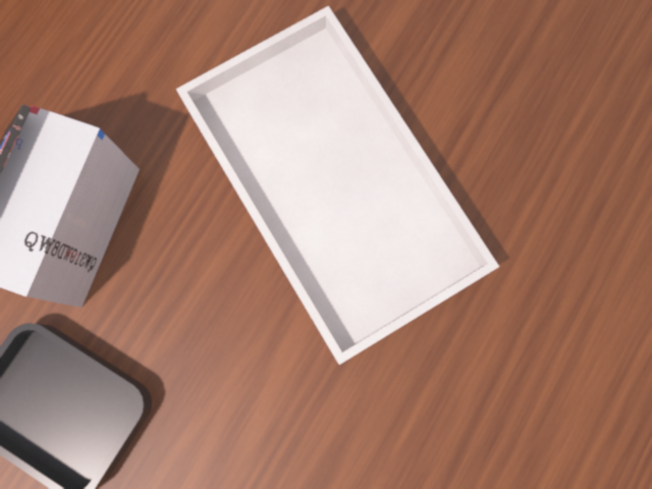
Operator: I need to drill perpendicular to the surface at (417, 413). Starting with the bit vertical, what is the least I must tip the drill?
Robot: About 0 degrees.
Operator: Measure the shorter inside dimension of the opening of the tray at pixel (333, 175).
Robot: About 9.8 centimetres.
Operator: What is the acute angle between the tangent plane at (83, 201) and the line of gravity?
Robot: About 0 degrees.
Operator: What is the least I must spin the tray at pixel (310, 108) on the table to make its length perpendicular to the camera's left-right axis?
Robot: About 33 degrees.
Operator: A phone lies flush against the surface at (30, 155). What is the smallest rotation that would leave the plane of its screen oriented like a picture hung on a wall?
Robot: About 90 degrees.
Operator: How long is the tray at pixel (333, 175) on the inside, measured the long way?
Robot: About 18.1 centimetres.
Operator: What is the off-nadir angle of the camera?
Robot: About 10 degrees.
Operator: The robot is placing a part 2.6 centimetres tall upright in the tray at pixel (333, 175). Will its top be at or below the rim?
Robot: No.
